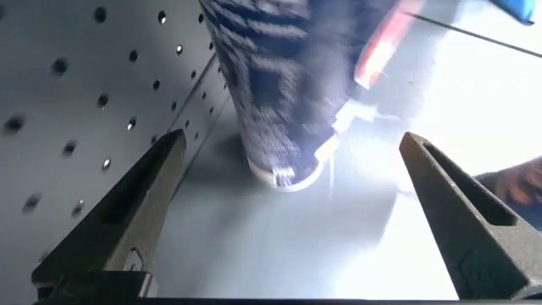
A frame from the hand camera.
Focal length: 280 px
In this picture, how far from the camera is the spot at pixel (418, 153)?
[a] 109 millimeters
[b] 50 millimeters
[c] 519 millimeters
[d] 238 millimeters
-> [a] 109 millimeters
Assess if the spot at pixel (329, 177) is at a larger distance from the camera than the can @ (279, 93).
[a] No
[b] Yes
-> [b] Yes
Hey, which is nearer the camera, the spot at pixel (395, 115) or the spot at pixel (225, 266)?
[a] the spot at pixel (225, 266)
[b] the spot at pixel (395, 115)
-> [a] the spot at pixel (225, 266)
distance from camera to the spot at pixel (440, 136)?
[a] 724 millimeters
[b] 229 millimeters
[c] 407 millimeters
-> [b] 229 millimeters
